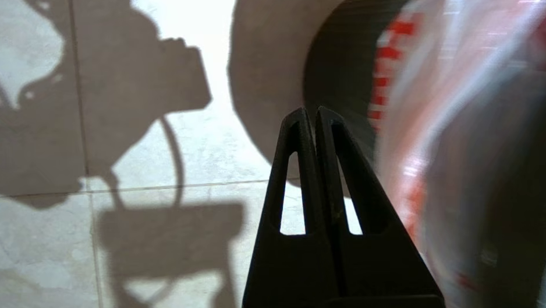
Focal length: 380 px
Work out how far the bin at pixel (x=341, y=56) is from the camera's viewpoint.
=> Approximately 11.9 in.
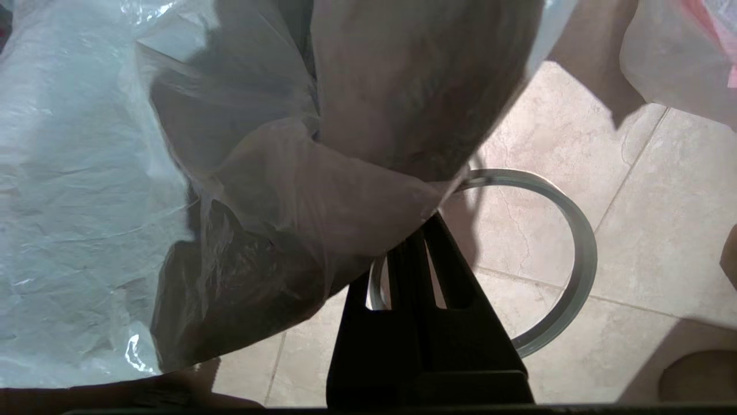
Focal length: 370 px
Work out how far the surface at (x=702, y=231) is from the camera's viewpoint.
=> Approximately 16.3 in.
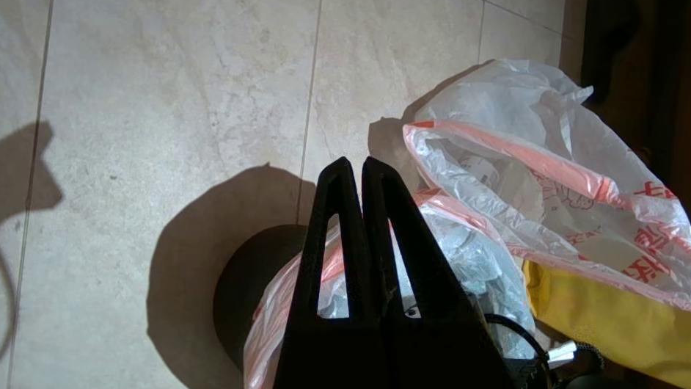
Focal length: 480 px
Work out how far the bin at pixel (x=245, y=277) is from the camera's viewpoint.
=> Approximately 20.4 in.
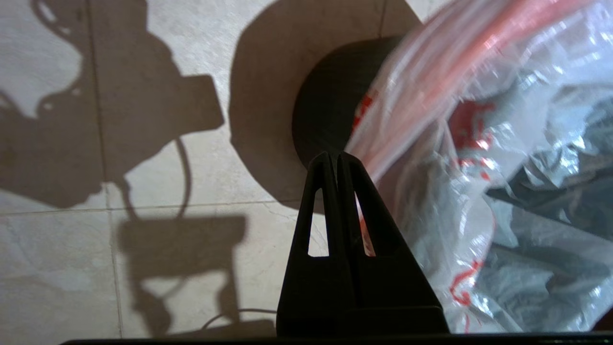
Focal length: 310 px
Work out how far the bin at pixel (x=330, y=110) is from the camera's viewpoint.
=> Approximately 11.9 in.
